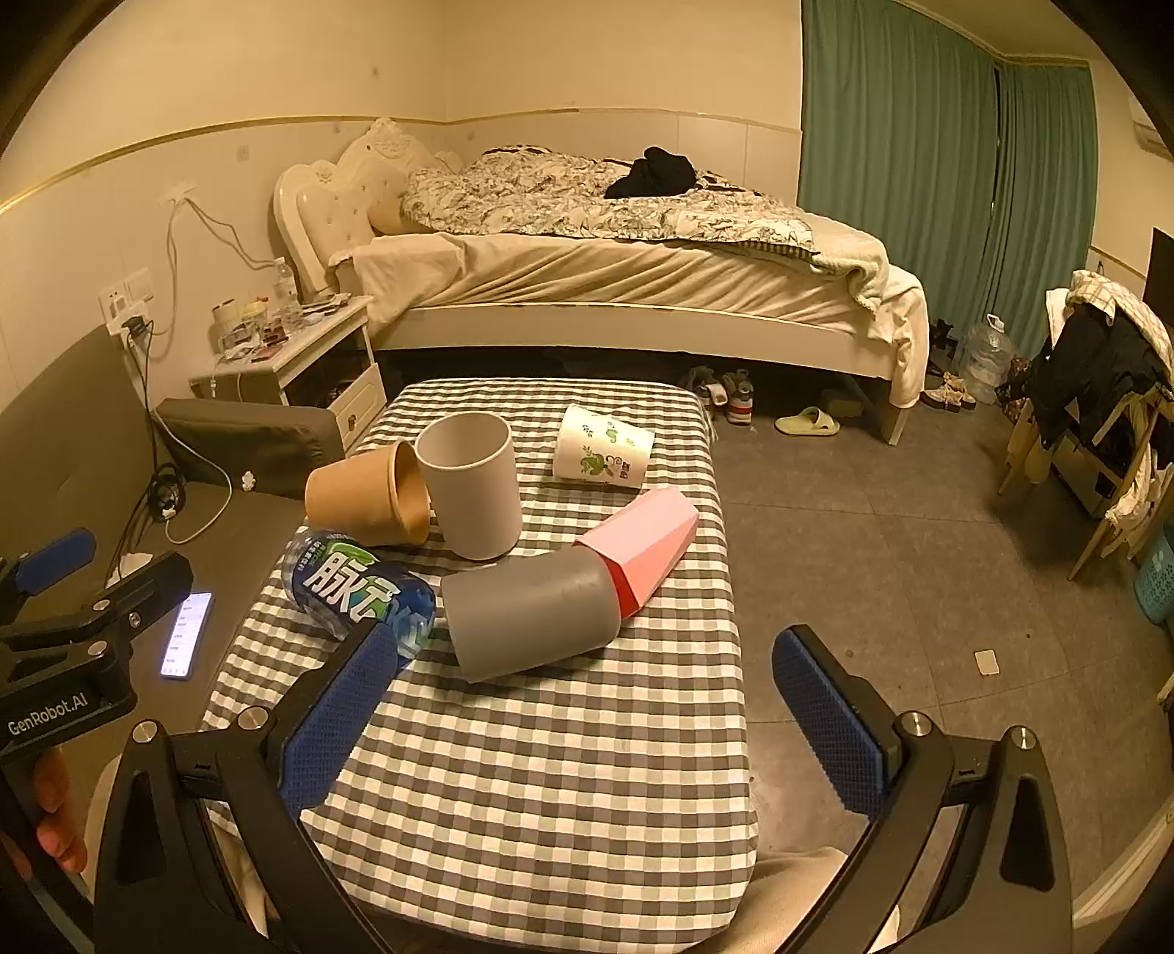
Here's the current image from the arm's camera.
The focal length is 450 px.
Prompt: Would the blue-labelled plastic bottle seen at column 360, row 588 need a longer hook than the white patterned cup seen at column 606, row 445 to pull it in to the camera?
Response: no

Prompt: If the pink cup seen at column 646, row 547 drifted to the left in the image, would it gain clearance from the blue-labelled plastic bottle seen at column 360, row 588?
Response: no

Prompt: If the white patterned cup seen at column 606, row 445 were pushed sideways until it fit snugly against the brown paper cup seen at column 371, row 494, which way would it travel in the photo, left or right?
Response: left

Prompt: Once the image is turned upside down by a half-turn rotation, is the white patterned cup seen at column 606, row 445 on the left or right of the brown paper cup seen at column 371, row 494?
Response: left

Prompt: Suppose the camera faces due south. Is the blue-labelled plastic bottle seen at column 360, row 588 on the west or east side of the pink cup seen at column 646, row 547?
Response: east

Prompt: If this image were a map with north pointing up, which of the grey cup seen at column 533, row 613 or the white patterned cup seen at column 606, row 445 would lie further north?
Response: the white patterned cup

